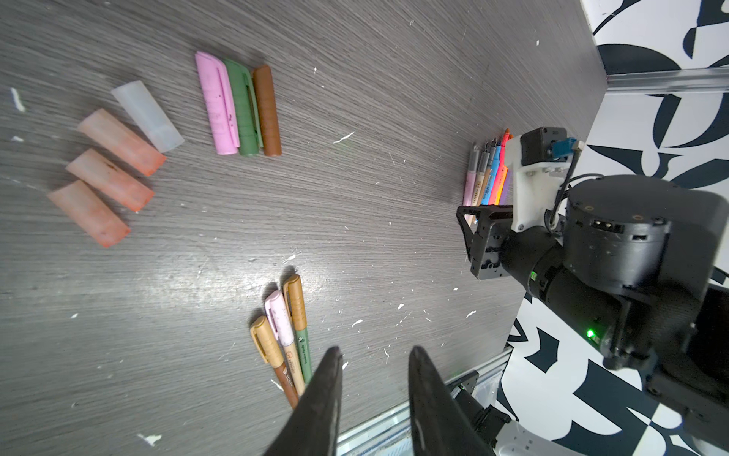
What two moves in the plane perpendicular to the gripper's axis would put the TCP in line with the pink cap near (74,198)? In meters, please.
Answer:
0.164 meters left, 0.034 meters up
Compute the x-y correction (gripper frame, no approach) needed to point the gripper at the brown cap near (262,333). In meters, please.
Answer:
0.101 meters left, 0.106 meters down
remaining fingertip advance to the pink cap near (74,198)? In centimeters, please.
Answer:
6.7 centimeters
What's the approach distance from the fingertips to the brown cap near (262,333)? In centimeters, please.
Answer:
10.3 centimeters
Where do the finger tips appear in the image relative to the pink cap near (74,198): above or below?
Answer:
below
